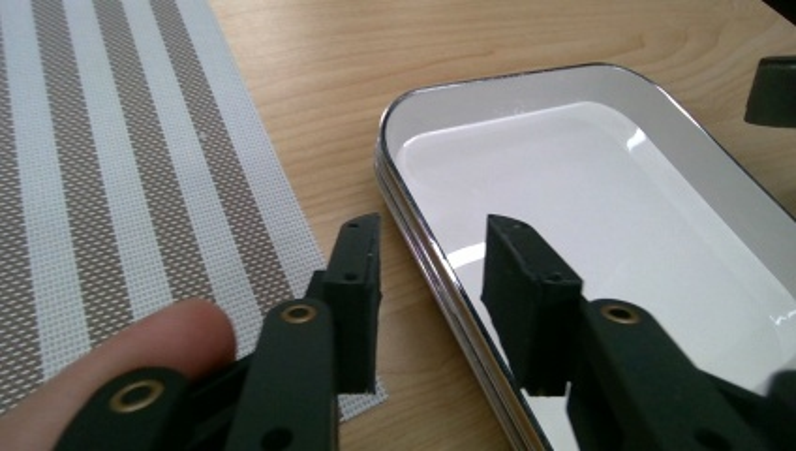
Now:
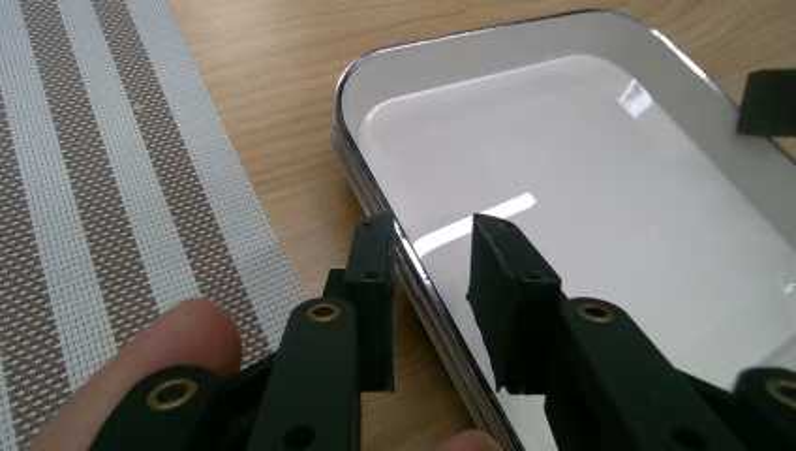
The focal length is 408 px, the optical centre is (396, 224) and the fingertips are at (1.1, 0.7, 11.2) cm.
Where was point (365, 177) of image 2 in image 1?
[408, 205]
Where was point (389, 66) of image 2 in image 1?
[426, 104]
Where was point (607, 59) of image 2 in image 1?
[612, 106]
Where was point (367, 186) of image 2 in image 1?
[409, 213]
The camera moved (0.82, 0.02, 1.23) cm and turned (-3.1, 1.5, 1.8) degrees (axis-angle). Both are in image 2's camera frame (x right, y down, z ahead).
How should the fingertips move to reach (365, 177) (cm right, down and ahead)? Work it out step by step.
Match in image 1: (408, 205)
Lens distortion: small
Corrected for the turn = (408, 205) rotated by (3.1, -1.5, -1.8) degrees = (396, 183)
Shift in x = 396 - 365 = 31 px
Pixels from centre = 396 - 396 = 0 px
Depth = (focal length × move right - pixels from centre × move ahead) / shift = (408 × 0.82 - 0 × 1.23) / 31 = (334.56 - 0) / 31 = 334.56 / 31 = 10.8 cm
Right of the camera = (x - centre x) × depth / focal length = (365 - 396) × 10.8 / 408 = -0.8 cm
Down from the camera = (y - centre y) × depth / focal length = (177 - 224) × 10.8 / 408 = -1.2 cm
Offset = (right, down, depth) - fingertips = (-0.8, -1.2, 10.8) - (1.1, 0.7, 11.2) = (-1.9, -1.9, -0.4) cm
Between the fingers? no
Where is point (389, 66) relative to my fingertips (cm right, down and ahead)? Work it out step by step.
Match in image 1: (426, 104)
Lens distortion: small
Corrected for the turn = (426, 104) rotated by (3.1, -1.5, -1.8) degrees = (412, 79)
Shift in x = 412 - 389 = 23 px
Pixels from centre = 412 - 396 = 16 px
Depth = (focal length × move right - pixels from centre × move ahead) / shift = (408 × 0.82 - 16 × 1.23) / 23 = (334.56 - 19.68) / 23 = 314.88 / 23 = 13.7 cm
Right of the camera = (x - centre x) × depth / focal length = (389 - 396) × 13.7 / 408 = -0.2 cm
Down from the camera = (y - centre y) × depth / focal length = (66 - 224) × 13.7 / 408 = -5.3 cm
Offset = (right, down, depth) - fingertips = (-0.2, -5.3, 13.7) - (1.1, 0.7, 11.2) = (-1.3, -6.0, 2.5) cm
Between the fingers? no
